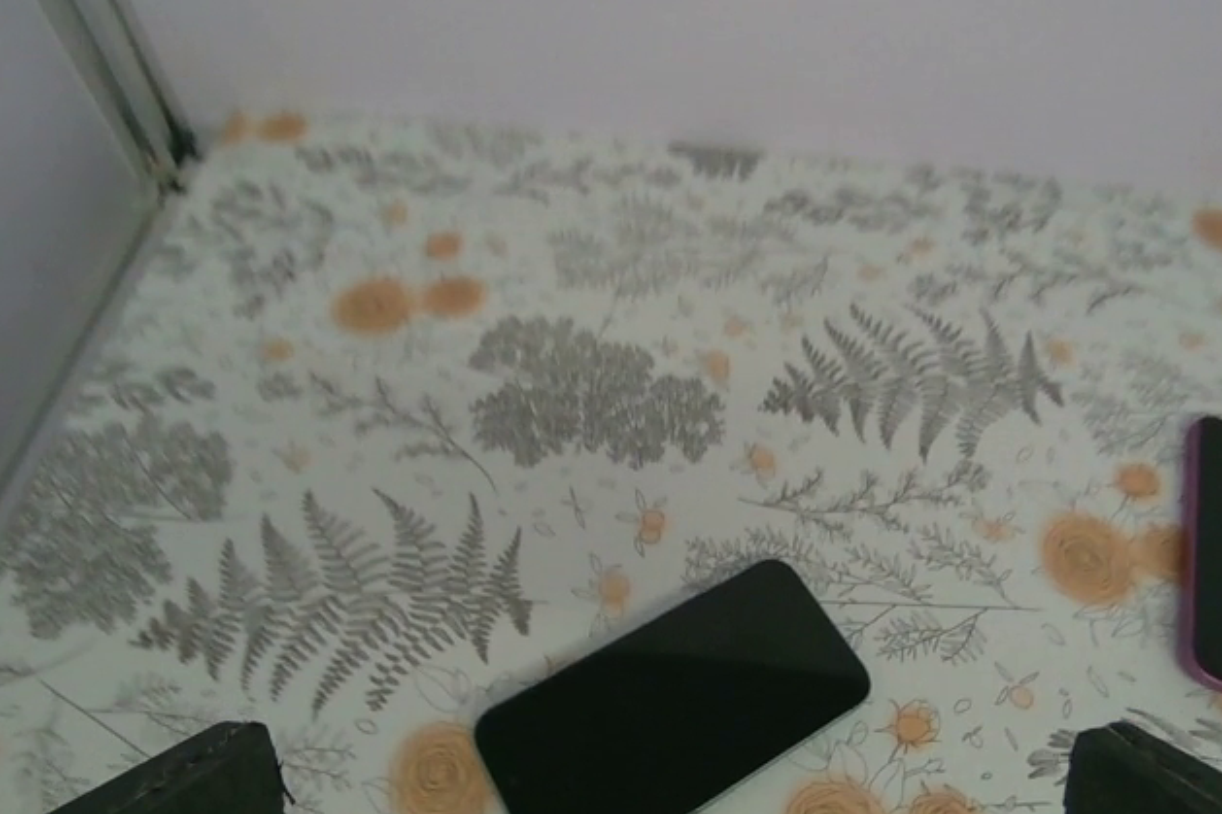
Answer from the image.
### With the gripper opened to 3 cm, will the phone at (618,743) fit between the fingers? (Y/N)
N

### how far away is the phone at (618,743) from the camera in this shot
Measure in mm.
312 mm

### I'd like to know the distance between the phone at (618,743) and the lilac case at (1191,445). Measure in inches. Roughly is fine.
12 in

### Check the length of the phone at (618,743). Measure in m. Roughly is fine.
0.14 m

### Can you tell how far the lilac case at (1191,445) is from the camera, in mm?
408 mm

